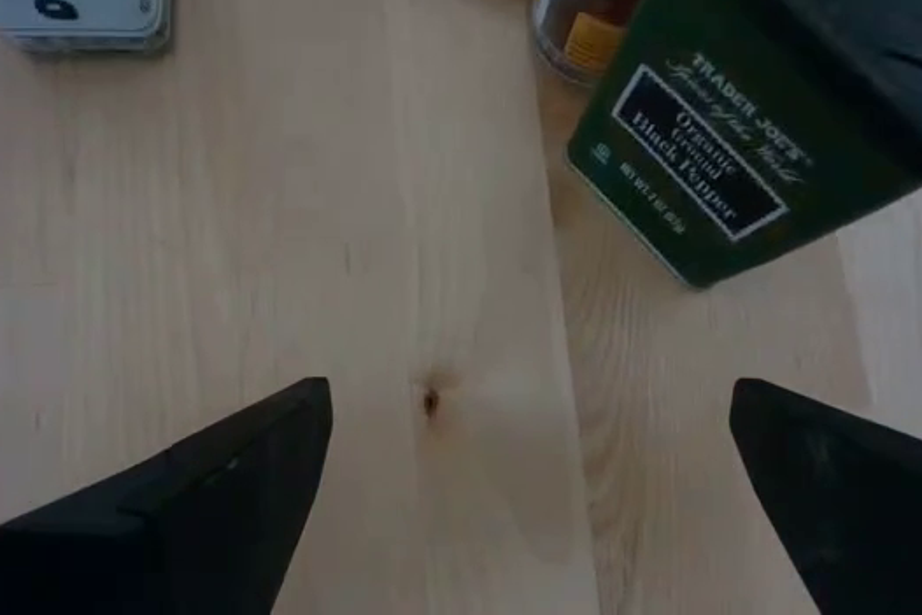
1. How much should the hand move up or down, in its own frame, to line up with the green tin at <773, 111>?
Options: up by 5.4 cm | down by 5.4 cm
up by 5.4 cm
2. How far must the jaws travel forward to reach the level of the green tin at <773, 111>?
0.9 cm
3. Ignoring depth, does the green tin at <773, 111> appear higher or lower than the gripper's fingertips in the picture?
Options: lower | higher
higher
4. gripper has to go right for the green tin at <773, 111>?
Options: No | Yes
Yes
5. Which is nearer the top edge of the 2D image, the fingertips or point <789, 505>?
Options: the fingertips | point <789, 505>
the fingertips
